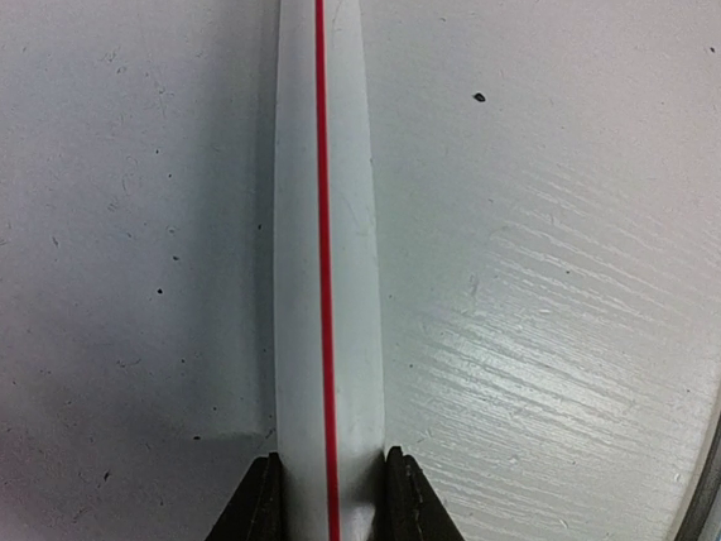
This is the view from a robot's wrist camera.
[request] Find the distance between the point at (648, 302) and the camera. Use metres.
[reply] Maybe 0.116 m.
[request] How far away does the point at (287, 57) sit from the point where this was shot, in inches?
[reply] The camera is 4.9 in from the point at (287, 57).
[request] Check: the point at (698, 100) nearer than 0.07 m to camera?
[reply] no
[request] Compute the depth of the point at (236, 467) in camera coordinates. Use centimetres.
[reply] Estimated at 10.5 cm.
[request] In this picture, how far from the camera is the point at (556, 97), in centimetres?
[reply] The camera is 12.8 cm from the point at (556, 97).
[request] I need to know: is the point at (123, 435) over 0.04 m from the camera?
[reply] yes
